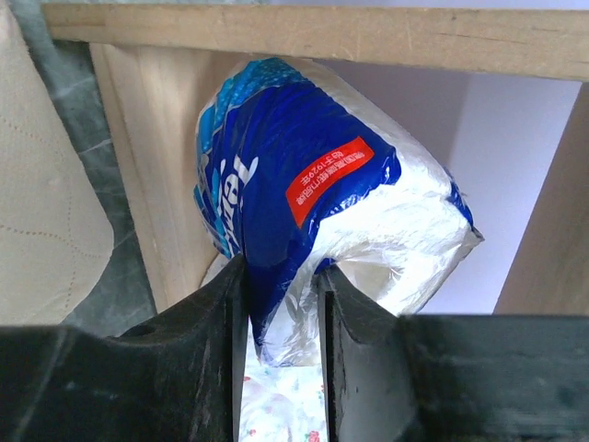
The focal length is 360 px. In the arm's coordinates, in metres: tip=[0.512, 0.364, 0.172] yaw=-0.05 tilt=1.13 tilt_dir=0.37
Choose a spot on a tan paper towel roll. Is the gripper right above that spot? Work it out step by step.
Tan paper towel roll: at (56, 230)
Where the gripper would land: (293, 259)
Offset right in the image ≈ -0.057 m
Offset up in the image ≈ 0.028 m
Image right, in the arm's axes = (cos(yaw), sin(yaw)) = (cos(-0.05), sin(-0.05)) = (0.999, -0.050)
Image up, in the arm's axes = (-sin(yaw), cos(yaw)) = (0.050, 0.999)
Move = offset right · image right + offset up · image up = -0.057 · (0.999, -0.050) + 0.028 · (0.050, 0.999) = (-0.056, 0.031) m
Target = tip + move = (0.512, 0.364) + (-0.056, 0.031) = (0.456, 0.395) m
Distance to move = √((-0.056)² + 0.031²) = 0.064 m
Lined up (within 0.02 m)? 0.064 ≥ 0.02, so no
